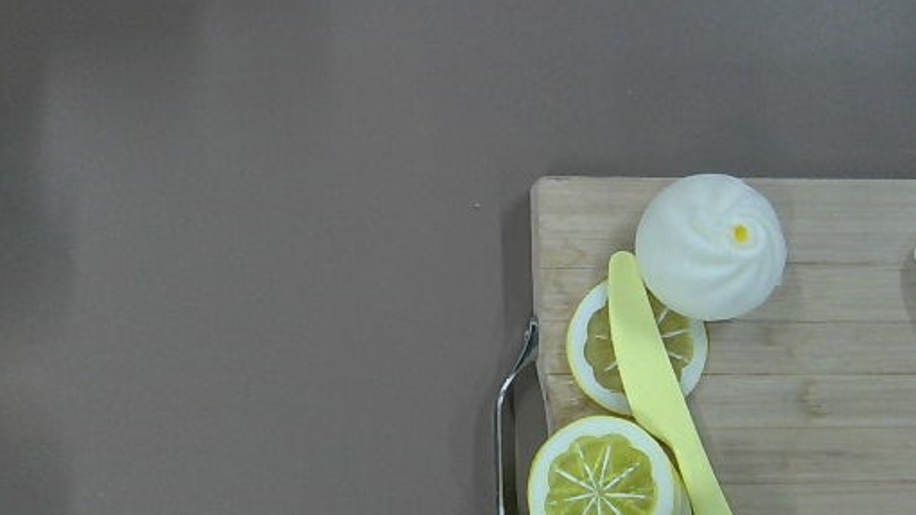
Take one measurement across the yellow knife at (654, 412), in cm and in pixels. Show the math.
Physical span ~ 2.1 cm
Edges: (636, 420), (684, 401)
Span in the image = sqrt((684 - 636)**2 + (420 - 401)**2) = 52 px
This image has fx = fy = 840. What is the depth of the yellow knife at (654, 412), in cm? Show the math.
Depth = focal length * physical span / span in the image = 840 * 2.1 / 52 = 33.9 cm
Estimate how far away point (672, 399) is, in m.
0.332
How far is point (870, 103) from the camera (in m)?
0.385
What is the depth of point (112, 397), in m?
0.341
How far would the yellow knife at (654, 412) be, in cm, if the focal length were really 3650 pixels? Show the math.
Depth = focal length * physical span / span in the image = 3650 * 2.1 / 52 = 147.4 cm
